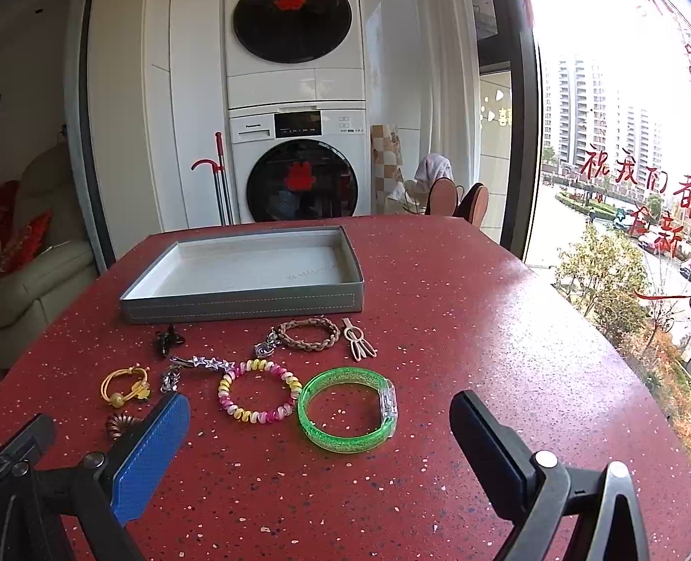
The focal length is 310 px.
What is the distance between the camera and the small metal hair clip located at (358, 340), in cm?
Approx. 28.8 cm.
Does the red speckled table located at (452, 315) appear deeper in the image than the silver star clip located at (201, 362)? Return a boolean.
True
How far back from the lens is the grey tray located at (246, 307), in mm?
Approx. 322 mm.
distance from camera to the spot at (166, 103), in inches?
Approx. 39.8 in.
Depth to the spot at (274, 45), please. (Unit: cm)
Approx. 100.6 cm.
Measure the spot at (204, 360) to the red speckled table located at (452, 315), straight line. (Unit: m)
Approx. 0.264 m.
